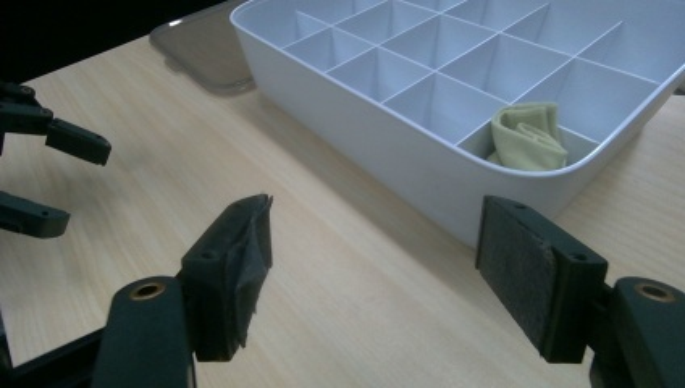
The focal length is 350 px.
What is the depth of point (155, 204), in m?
0.274
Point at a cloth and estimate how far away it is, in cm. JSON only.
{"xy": [527, 134], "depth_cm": 20.1}
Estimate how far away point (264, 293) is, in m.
0.215
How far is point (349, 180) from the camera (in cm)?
27.0
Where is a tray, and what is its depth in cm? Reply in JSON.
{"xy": [393, 73], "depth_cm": 29.2}
